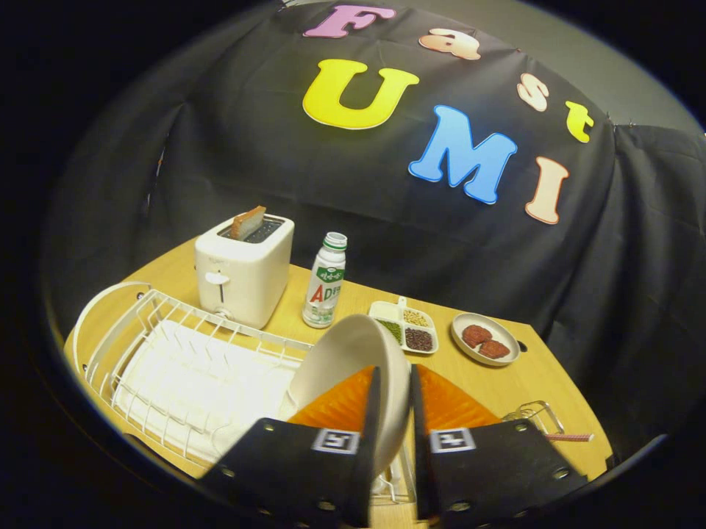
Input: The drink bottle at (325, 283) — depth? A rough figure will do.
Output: About 0.38 metres.
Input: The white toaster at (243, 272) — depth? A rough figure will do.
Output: About 0.31 metres.
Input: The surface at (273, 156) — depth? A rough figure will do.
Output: About 0.63 metres.
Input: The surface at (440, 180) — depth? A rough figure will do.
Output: About 0.67 metres.
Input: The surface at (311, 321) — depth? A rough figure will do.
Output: About 0.42 metres.
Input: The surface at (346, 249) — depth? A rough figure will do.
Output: About 0.76 metres.
